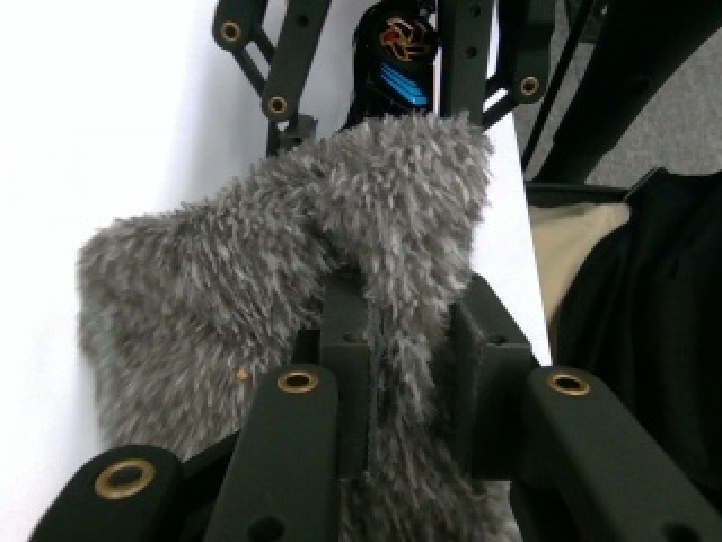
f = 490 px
- grey fuzzy pouch pixel: column 265, row 281
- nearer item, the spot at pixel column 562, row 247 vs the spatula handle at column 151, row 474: spatula handle not found
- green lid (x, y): no green lid in this image
